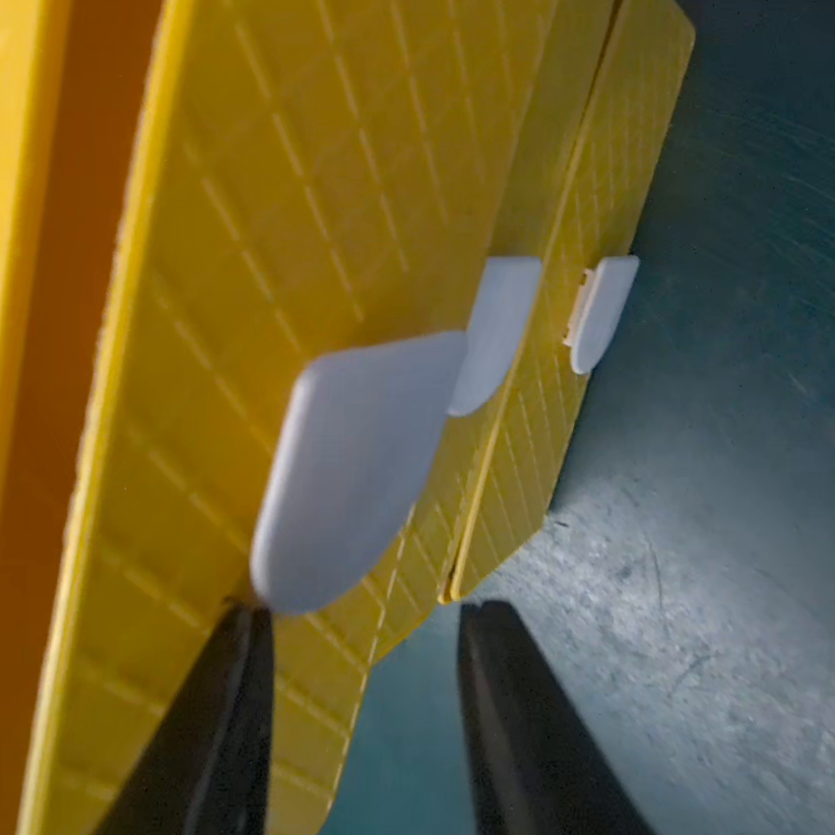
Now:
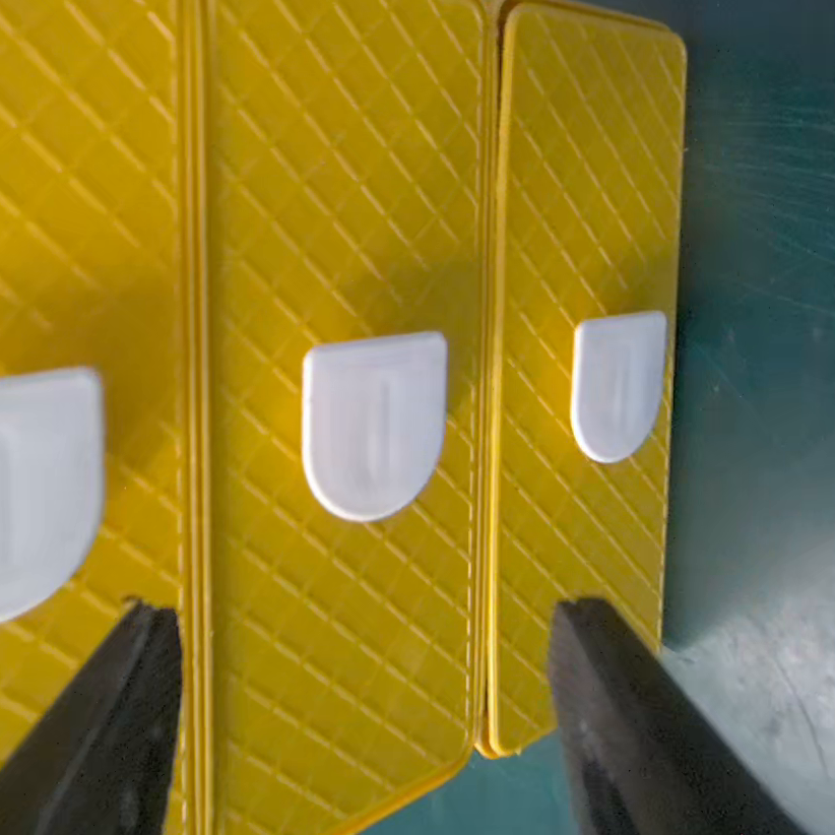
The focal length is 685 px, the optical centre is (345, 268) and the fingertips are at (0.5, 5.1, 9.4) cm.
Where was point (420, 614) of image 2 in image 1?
[441, 491]
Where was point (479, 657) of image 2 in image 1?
[462, 525]
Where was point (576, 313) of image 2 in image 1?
[588, 249]
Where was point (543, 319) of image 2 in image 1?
[571, 250]
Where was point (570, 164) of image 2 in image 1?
[620, 120]
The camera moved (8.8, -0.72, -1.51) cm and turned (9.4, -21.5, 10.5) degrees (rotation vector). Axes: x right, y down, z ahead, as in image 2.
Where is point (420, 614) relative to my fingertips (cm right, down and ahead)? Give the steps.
Match in image 1: (441, 491)
Lens distortion: small
Without the rotation = (441, 491) rotated by (-9.4, 21.5, -10.5) degrees = (815, 618)
Shift in x = 815 − 420 = 395 px
Pixels from centre = 815 − 345 = 470 px
Depth = (focal length × move right − pixels from centre × move ahead) / shift = (685 × 8.8 − 470 × (-1.51)) / 395 = (6028 − (-709.7)) / 395 = 6737.7 / 395 = 17.1 cm
Right of the camera ≈ 1.9 cm
Down from the camera ≈ 8.1 cm
Offset = (right, down, depth) − fingertips = (1.9, 8.1, 17.1) − (0.5, 5.1, 9.4) = (1.4, 3.0, 7.7) cm
If I closed now, would that point be between the fingertips? no
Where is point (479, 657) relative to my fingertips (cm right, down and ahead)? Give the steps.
Match in image 1: (462, 525)
Lens distortion: small
Without the rotation = (462, 525) rotated by (-9.4, 21.5, -10.5) degrees = (858, 663)
Shift in x = 858 − 479 = 379 px
Pixels from centre = 858 − 345 = 513 px
Depth = (focal length × move right − pixels from centre × move ahead) / shift = (685 × 8.8 − 513 × (-1.51)) / 379 = (6028 − (-774.63)) / 379 = 6802.63 / 379 = 17.9 cm
Right of the camera ≈ 3.5 cm
Down from the camera ≈ 9.5 cm
Offset = (right, down, depth) − fingertips = (3.5, 9.5, 17.9) − (0.5, 5.1, 9.4) = (3.0, 4.4, 8.5) cm
If I closed now, would that point be between the fingertips? no
